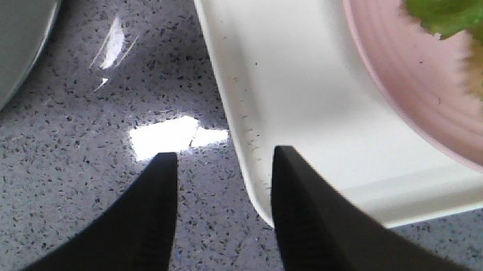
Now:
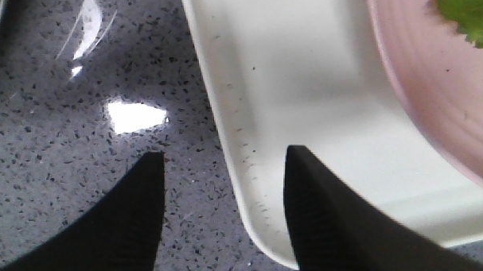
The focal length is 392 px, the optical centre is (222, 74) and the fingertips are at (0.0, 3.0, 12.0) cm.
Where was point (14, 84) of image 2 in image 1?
[59, 80]
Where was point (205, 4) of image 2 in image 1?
[215, 11]
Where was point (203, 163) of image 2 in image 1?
[214, 147]
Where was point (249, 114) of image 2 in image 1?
[253, 103]
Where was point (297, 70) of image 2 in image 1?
[293, 65]
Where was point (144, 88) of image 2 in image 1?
[165, 82]
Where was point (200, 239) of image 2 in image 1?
[213, 216]
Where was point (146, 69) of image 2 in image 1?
[166, 66]
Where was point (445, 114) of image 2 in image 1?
[421, 101]
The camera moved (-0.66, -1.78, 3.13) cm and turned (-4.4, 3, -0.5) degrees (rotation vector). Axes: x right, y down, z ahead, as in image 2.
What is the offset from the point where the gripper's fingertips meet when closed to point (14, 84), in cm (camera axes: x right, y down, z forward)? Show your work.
In image 1: (59, 80)
Lens distortion: small
Corrected for the turn = (59, 80) rotated by (4.4, -3, 0.5) degrees = (34, 48)
Disparity in y = 48 - 84 = -36 px
Pixels from centre = 48 - 74 = -26 px
Depth = (focal length * move down - pixels from centre * move ahead) / disparity = (392 * (-1.78) - (-26) * 3.13) / (-36) = (-697.76 - (-81.38)) / (-36) = -616.38 / (-36) = 17.1 cm
Right of the camera = (x - centre x) * depth / focal length = (14 - 222) * 17.1 / 392 = -9.1 cm
Down from the camera = (y - centre y) * depth / focal length = (84 - 74) * 17.1 / 392 = 0.4 cm
From the fingertips = (right, down, depth) - fingertips = (-9.1, 0.4, 17.1) - (0.0, 3.0, 12.0) = (-9.1, -2.6, 5.1) cm
Between the fingers? no
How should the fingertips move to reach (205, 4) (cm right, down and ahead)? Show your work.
In image 1: (215, 11)
Lens distortion: small
Corrected for the turn = (215, 11) rotated by (4.4, -3, 0.5) degrees = (195, -21)
Disparity in y = -21 - 4 = -25 px
Pixels from centre = -21 - 74 = -95 px
Depth = (focal length * move down - pixels from centre * move ahead) / disparity = (392 * (-1.78) - (-95) * 3.13) / (-25) = (-697.76 - (-297.35)) / (-25) = -400.41 / (-25) = 16.0 cm
Right of the camera = (x - centre x) * depth / focal length = (205 - 222) * 16.0 / 392 = -0.7 cm
Down from the camera = (y - centre y) * depth / focal length = (4 - 74) * 16.0 / 392 = -2.9 cm
From the fingertips = (right, down, depth) - fingertips = (-0.7, -2.9, 16.0) - (0.0, 3.0, 12.0) = (-0.7, -5.9, 4.0) cm
Between the fingers? no
